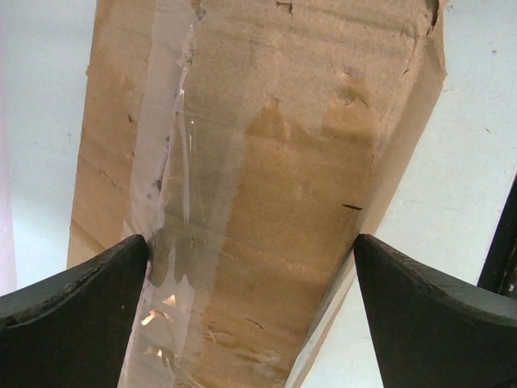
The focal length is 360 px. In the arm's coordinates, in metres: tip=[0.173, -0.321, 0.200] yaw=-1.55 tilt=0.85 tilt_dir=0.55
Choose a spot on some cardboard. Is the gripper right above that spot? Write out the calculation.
Cardboard: pixel (260, 101)
Spot straight below the gripper: (251, 241)
Gap right in the image: about 0.016 m
Gap up in the image: about 0.054 m
Image right, in the arm's axes = (cos(yaw), sin(yaw)) = (cos(-1.55), sin(-1.55)) = (0.021, -1.000)
Image up, in the arm's axes = (-sin(yaw), cos(yaw)) = (1.000, 0.021)
Move = gap right * image right + gap up * image up = 0.016 * (0.021, -1.000) + 0.054 * (1.000, 0.021) = (0.054, -0.015) m
New position = tip + move = (0.173, -0.321) + (0.054, -0.015) = (0.227, -0.336) m
Distance to move = sqrt(0.054^2 + (-0.015)^2) = 0.056 m
Lined up (within 0.02 m)? 0.056 >= 0.02, so no
